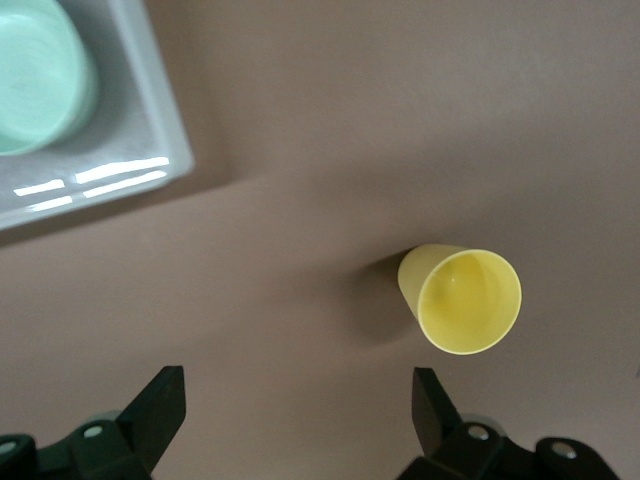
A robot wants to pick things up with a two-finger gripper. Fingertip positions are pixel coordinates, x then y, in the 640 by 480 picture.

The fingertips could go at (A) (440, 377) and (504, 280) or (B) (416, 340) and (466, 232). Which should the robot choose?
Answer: B

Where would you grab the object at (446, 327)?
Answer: [[414, 336], [480, 240]]

